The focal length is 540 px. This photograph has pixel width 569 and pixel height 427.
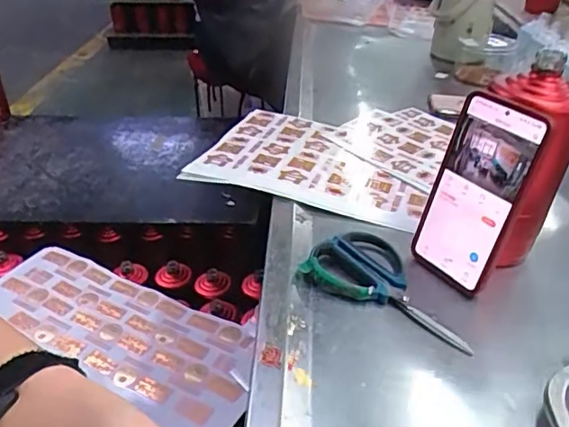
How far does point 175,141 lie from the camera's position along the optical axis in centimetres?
157.2

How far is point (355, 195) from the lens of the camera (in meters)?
0.624

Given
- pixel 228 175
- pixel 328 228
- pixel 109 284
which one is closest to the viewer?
pixel 328 228

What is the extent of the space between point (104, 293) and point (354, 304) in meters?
0.726

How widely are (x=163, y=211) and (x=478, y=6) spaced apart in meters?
0.852

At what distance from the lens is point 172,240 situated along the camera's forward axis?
4.146 ft

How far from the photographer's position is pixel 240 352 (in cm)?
92.6

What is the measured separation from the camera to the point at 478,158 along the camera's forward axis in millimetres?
467

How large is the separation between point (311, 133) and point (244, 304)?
1.596ft

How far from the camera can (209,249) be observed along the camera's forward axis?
1251mm

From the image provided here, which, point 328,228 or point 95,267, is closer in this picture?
point 328,228

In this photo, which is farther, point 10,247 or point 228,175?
point 10,247

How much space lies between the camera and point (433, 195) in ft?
1.698

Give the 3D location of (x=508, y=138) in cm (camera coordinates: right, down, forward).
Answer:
(18.6, -6.3, 44.7)

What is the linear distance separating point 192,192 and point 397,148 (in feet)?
2.384

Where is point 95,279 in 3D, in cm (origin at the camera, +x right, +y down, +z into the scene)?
(-37.9, 13.3, 108.7)

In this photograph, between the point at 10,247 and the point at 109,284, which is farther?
the point at 10,247

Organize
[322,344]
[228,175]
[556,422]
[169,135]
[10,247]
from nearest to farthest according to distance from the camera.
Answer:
[556,422] < [322,344] < [228,175] < [10,247] < [169,135]

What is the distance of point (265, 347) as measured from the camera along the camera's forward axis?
42.0 cm

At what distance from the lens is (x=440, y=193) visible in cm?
49.9

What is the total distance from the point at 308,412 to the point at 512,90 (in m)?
0.327

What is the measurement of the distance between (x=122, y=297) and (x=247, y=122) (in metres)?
0.493

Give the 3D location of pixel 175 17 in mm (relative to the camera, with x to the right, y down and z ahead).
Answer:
(-546, -978, 2697)
